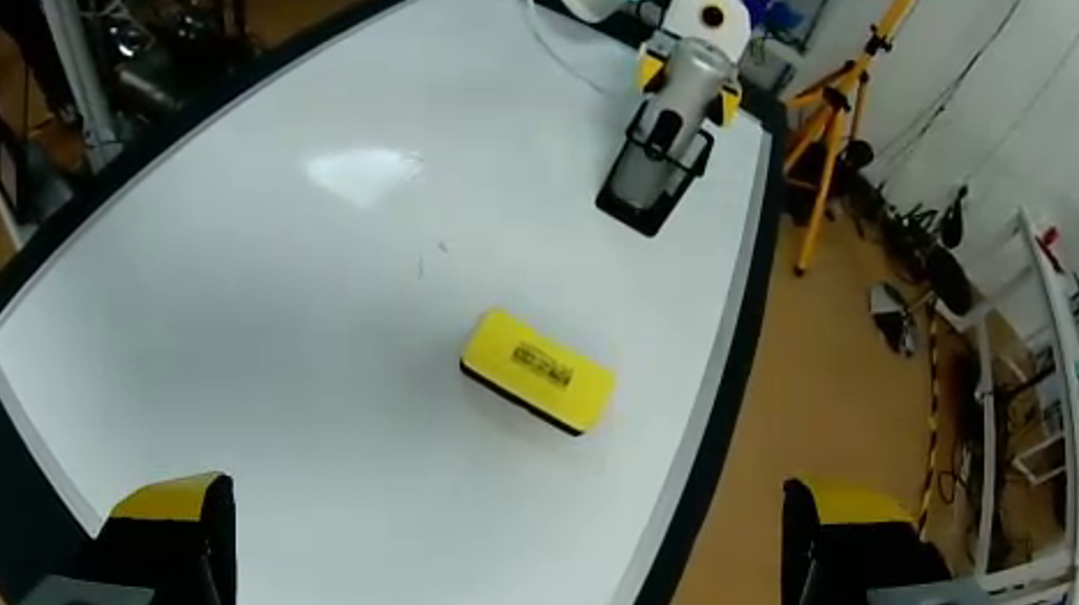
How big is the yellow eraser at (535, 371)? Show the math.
Physical span ≈ 10.9 cm
Edges: (473, 337), (604, 410)
Span in pixels = sqrt((604 - 473)^2 + (410 - 337)^2) = 150 px
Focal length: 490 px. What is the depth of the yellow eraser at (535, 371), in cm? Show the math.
Depth = focal length * physical span / span in pixels = 490 * 10.9 / 150 = 35.6 cm
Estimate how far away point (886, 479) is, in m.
1.266
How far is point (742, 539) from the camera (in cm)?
110.8
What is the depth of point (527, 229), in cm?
45.1
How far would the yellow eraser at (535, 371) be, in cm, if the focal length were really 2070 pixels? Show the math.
Depth = focal length * physical span / span in pixels = 2070 * 10.9 / 150 = 150.4 cm
